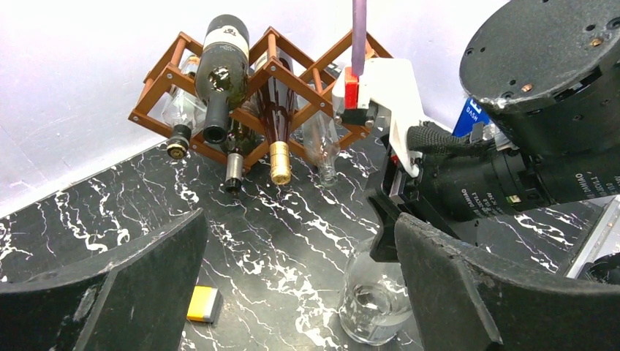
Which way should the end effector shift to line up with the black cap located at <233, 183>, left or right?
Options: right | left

left

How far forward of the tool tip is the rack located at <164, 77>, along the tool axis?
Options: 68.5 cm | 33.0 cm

33.0 cm

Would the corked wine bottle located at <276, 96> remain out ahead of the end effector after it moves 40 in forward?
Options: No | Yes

No

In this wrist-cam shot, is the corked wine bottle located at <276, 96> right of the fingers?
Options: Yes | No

No

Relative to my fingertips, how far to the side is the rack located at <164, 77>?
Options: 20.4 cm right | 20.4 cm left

20.4 cm left

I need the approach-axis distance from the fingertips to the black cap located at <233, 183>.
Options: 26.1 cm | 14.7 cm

26.1 cm

